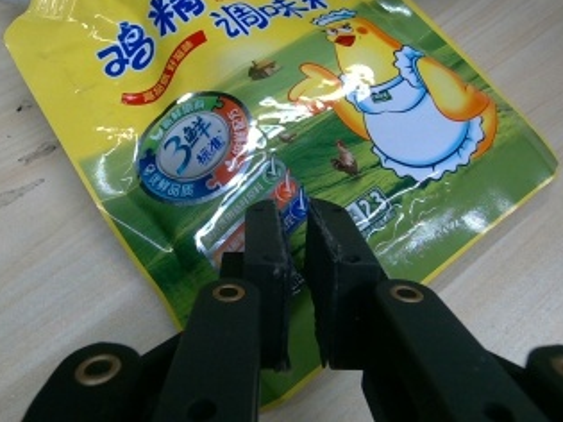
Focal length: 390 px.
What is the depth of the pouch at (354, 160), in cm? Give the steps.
True size ≈ 16.6 cm
Edge pixels: (72, 160), (554, 160)
Apparent size = 554 - 72 = 482 px
Distance from the camera = focal length * true size / apparent size = 390 * 16.6 / 482 = 13.4 cm
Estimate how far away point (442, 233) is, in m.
0.123
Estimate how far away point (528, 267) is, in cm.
13.4
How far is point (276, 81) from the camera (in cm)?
13.3
